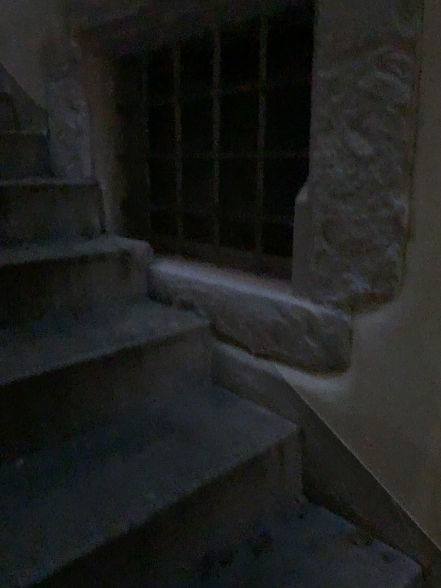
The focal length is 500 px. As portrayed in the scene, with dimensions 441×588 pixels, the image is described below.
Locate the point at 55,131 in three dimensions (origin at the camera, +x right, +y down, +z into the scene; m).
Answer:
(-0.63, -0.60, 1.88)

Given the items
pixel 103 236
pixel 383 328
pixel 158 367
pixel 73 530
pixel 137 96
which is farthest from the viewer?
pixel 137 96

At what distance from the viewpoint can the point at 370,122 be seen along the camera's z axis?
3.05ft

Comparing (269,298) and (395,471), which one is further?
(269,298)

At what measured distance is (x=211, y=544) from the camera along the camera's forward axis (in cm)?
101

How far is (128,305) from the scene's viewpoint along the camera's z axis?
56.2 inches

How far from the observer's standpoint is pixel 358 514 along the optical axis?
1082 millimetres

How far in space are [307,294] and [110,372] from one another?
498mm

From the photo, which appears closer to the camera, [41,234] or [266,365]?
[266,365]

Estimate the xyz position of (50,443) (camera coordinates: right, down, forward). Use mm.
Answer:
(-360, 332, 1056)

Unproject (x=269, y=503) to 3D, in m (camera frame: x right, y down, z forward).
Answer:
(0.11, 0.48, 1.11)

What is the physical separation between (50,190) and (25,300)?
49cm

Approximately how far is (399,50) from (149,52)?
983 mm

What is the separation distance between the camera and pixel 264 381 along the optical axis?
1.24 meters

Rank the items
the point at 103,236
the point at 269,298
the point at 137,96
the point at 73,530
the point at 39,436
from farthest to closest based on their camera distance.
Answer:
the point at 137,96
the point at 103,236
the point at 269,298
the point at 39,436
the point at 73,530

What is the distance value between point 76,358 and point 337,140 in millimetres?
726

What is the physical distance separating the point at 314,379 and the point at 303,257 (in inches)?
11.0

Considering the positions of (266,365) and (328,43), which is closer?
(328,43)

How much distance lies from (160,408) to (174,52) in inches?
42.7

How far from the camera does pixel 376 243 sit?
3.14 ft

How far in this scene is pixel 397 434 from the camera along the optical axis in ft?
3.20

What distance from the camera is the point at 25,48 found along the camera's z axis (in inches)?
74.7

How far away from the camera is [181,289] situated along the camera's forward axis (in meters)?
1.44
